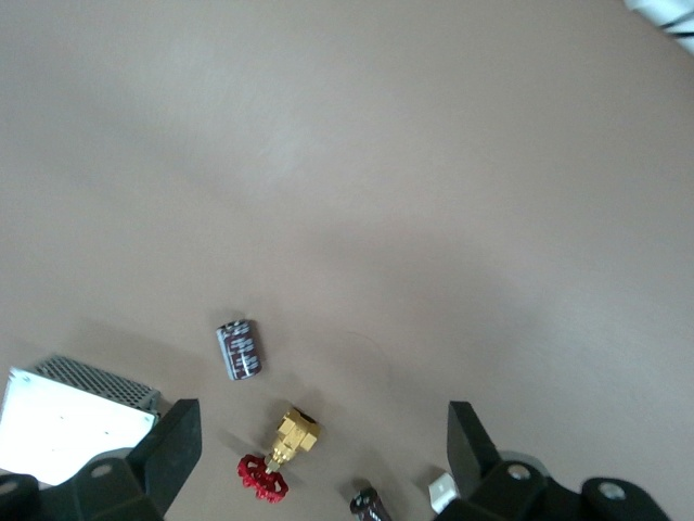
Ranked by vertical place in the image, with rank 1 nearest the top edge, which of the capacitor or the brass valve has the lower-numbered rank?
the capacitor

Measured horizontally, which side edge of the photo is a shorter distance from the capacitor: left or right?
left

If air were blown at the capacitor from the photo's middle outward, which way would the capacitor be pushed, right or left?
left

